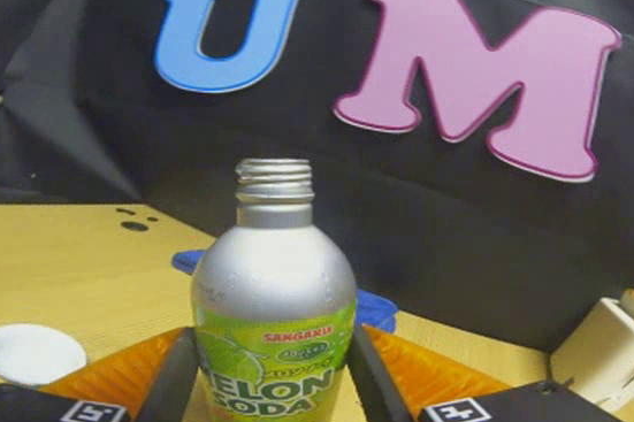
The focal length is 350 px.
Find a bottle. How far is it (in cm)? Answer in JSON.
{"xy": [273, 285], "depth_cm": 11.1}
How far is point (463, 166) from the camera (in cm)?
42.9
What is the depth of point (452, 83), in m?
0.402
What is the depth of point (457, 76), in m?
0.396
